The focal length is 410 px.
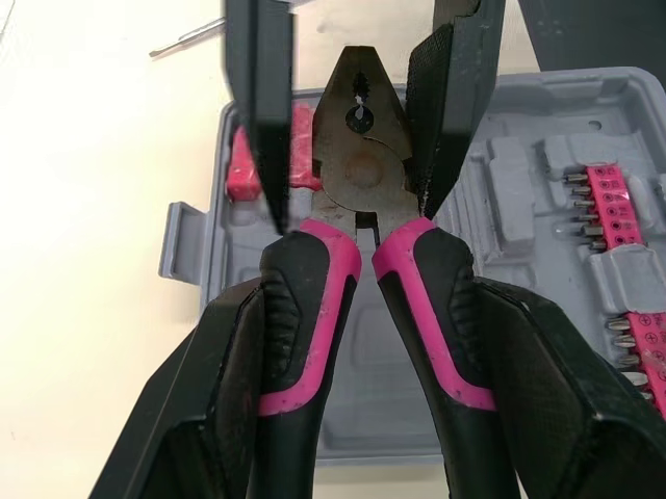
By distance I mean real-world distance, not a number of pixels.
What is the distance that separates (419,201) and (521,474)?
0.209ft

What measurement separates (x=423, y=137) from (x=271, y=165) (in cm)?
3.9

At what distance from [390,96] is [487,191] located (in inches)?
4.49

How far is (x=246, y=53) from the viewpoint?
0.086 m

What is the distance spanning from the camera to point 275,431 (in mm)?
77

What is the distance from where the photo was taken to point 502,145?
8.60 inches

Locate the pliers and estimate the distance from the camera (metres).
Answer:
[359,165], 0.111 metres

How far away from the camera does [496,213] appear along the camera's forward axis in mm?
205

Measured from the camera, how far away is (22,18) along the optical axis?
334mm

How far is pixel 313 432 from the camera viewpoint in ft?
0.262

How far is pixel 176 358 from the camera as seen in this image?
0.218ft

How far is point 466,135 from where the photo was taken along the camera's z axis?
0.092 m

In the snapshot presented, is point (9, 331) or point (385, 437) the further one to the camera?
point (9, 331)

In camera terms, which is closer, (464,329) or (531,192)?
(464,329)

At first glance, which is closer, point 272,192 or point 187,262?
point 272,192

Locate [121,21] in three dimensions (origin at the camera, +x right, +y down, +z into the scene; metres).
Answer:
(-0.171, -0.182, 0.319)

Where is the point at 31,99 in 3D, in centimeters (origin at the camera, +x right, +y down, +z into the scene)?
(-22.3, -11.1, 29.4)

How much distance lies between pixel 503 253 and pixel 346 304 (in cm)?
14.2
